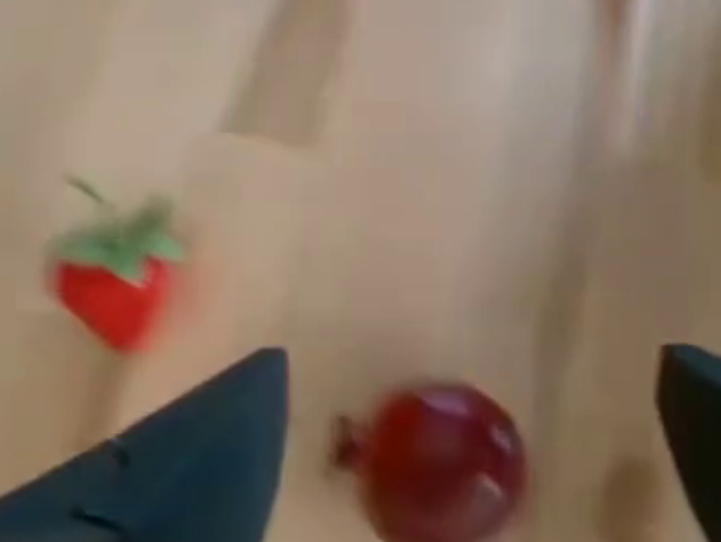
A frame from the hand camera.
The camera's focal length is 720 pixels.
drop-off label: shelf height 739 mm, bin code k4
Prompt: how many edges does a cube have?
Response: 12 edges

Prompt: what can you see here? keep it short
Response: a strawberry, a pomegranate, a wooden surface and dark gripper fingers

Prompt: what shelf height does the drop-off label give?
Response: 739 mm

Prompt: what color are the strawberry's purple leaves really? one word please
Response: green

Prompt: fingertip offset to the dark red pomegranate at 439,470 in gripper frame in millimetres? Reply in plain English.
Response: Your fingertips get to the dark red pomegranate at 439,470 if you move the hand 6 mm left, 58 mm down and 51 mm forward.

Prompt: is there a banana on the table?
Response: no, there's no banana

